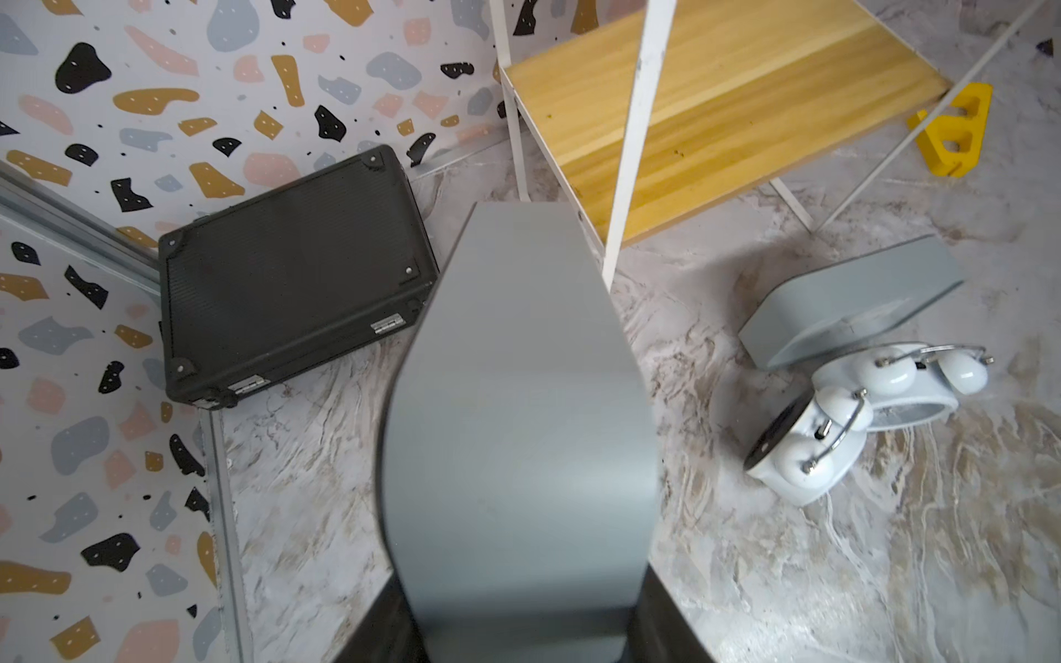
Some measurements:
The real-world width of the black case is close to 296 mm.
The direct distance between the yellow block near (954, 131) and the black case near (288, 275) works out to 779 mm.
The estimated depth of the yellow block from the camera is 436 mm.
